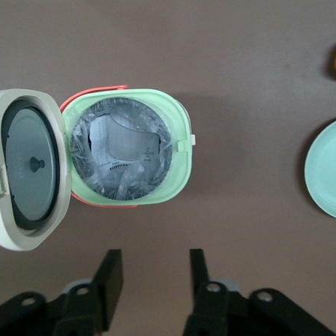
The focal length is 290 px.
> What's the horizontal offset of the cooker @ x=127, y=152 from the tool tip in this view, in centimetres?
Probably 5.5 centimetres left.
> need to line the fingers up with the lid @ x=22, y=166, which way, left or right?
That's left.
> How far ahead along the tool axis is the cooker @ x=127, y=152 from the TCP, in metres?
Something like 0.233 metres.
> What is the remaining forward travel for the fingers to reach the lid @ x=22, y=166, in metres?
Estimated 0.148 metres.
